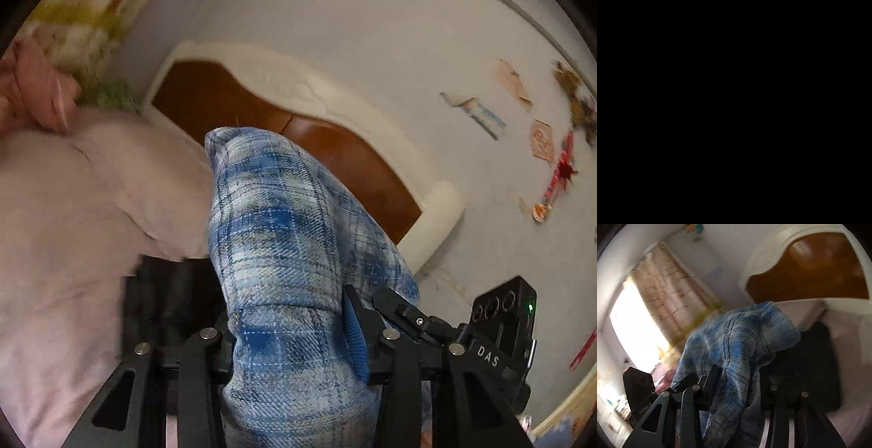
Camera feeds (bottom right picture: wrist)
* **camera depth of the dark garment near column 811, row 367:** 18.1 cm
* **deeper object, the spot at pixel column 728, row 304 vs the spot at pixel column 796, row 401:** the spot at pixel column 728, row 304
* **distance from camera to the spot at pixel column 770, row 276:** 68.6 cm
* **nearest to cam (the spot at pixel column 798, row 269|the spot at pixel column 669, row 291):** the spot at pixel column 798, row 269
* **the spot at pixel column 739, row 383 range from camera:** 8.2 cm
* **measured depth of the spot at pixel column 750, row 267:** 82.5 cm
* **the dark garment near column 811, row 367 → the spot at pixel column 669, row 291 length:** 151.1 cm
